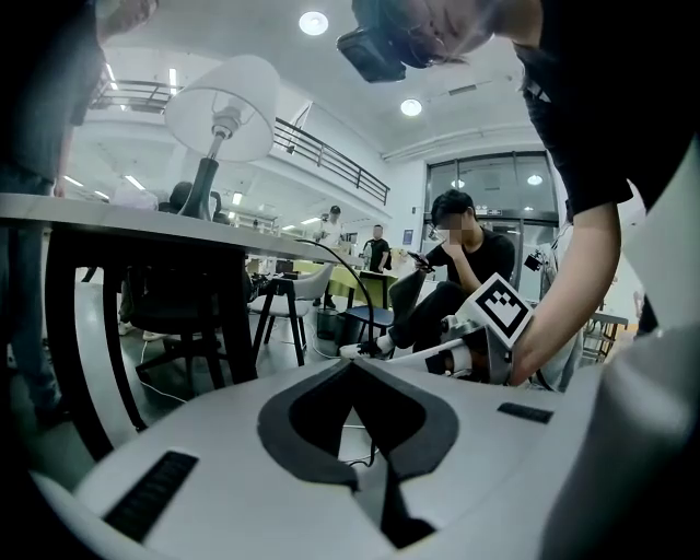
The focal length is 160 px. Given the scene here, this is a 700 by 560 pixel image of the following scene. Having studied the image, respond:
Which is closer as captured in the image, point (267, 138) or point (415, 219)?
point (267, 138)

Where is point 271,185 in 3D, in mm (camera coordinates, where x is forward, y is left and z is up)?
(3121, 1727, 2074)

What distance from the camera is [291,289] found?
854 mm

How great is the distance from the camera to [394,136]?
3.889 metres

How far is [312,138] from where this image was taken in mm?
3020

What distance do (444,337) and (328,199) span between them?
4.107m

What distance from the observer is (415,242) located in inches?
168.20

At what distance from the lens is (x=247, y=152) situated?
0.273 m

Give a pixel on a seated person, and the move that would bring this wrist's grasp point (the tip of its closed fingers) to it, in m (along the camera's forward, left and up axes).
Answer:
(464, 256), offset (0.595, -0.541, 0.168)

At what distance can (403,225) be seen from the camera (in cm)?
453.9

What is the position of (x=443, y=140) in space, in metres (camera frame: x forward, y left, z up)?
(3.270, -2.464, 3.724)

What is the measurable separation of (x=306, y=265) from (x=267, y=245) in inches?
68.70

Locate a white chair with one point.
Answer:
(287, 292)

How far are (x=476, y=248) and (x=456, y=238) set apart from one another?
0.127 meters

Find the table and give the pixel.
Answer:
(130, 213)

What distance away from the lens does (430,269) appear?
79.2 centimetres

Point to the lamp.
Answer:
[221, 108]

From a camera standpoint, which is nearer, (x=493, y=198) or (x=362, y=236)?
(x=493, y=198)

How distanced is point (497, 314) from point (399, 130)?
18.709 feet

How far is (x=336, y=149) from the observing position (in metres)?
3.506

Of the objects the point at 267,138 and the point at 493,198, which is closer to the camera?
the point at 267,138
